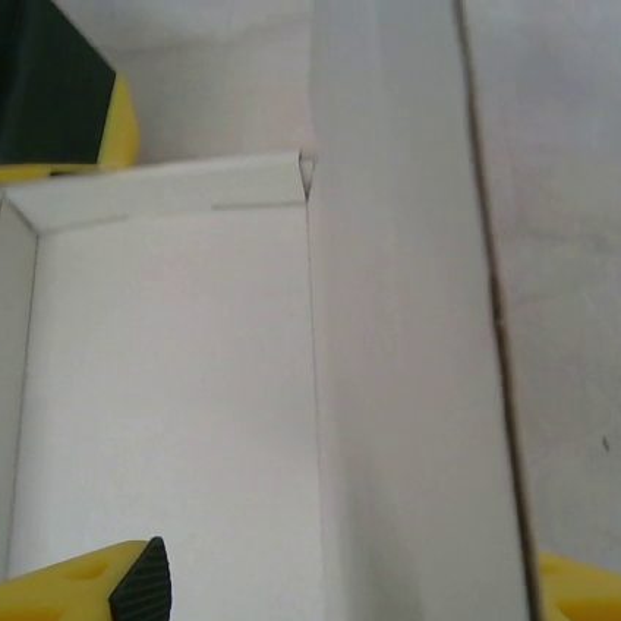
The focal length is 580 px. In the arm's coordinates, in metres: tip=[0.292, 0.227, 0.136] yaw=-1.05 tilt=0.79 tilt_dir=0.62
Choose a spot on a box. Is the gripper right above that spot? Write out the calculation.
Box: pixel (243, 366)
Spot straight below the gripper: (341, 558)
Error right in the image: about -0.038 m
Error up in the image: about 0.075 m
Image right, in the arm's axes = (cos(yaw), sin(yaw)) = (cos(-1.05), sin(-1.05)) = (0.498, -0.867)
Image up, in the arm's axes = (-sin(yaw), cos(yaw)) = (0.867, 0.498)
Move = error right * image right + error up * image up = -0.038 * (0.498, -0.867) + 0.075 * (0.867, 0.498) = (0.046, 0.070) m
Target = tip + move = (0.292, 0.227) + (0.046, 0.070) = (0.338, 0.297) m
Distance to move = sqrt(0.046^2 + 0.070^2) = 0.084 m
Lined up (within 0.02 m)? 0.084 >= 0.02, so no
